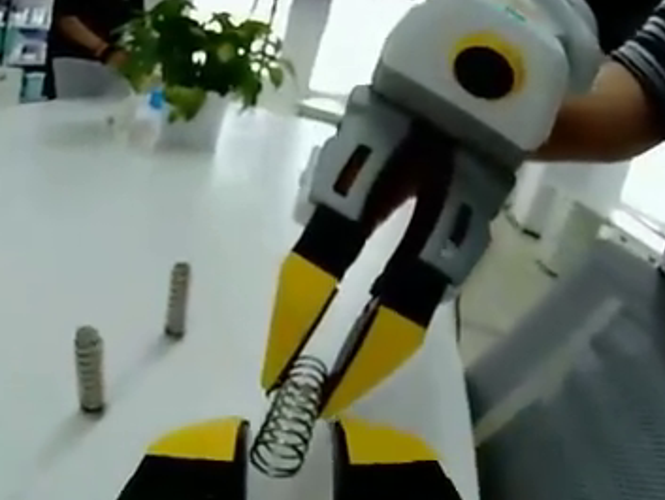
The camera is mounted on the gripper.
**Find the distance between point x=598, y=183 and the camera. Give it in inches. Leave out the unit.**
143.2

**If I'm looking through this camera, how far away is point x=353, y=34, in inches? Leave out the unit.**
168.6

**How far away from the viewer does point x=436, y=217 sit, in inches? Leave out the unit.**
6.2

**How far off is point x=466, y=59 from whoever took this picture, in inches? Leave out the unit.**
4.9

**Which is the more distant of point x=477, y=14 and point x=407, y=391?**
point x=407, y=391

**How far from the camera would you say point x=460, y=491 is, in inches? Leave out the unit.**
8.0

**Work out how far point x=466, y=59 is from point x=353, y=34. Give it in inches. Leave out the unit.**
191.0

